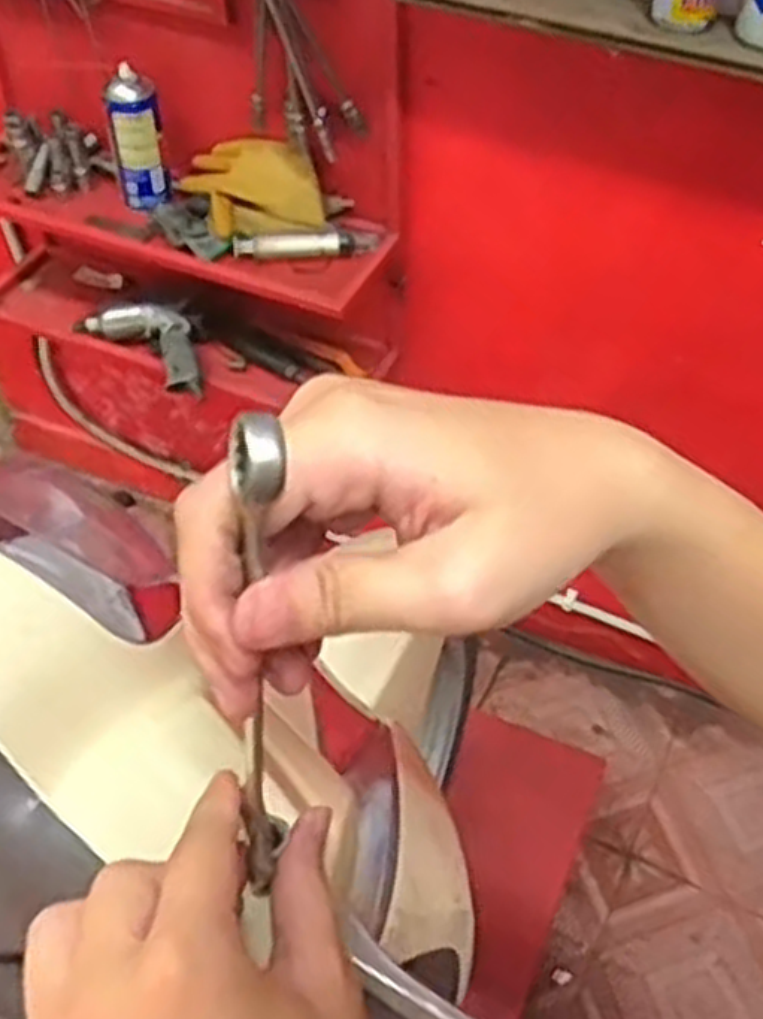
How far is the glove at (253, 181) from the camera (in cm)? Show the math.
Opposite edges: (177, 187), (321, 187)
Real size: about 17.7 cm
Size in the image = 321 - 177 = 144 px
Focal length: about 1060 px
Distance = focal length * real size / size in the image = 1060 * 17.7 / 144 = 130.3 cm
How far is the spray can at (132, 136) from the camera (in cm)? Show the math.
Opposite edges: (124, 61), (150, 211)
Real size: about 18.9 cm
Size in the image = sqrt((150 - 124)^2 + (211 - 61)^2) = 152 px
Distance = focal length * real size / size in the image = 1060 * 18.9 / 152 = 131.8 cm
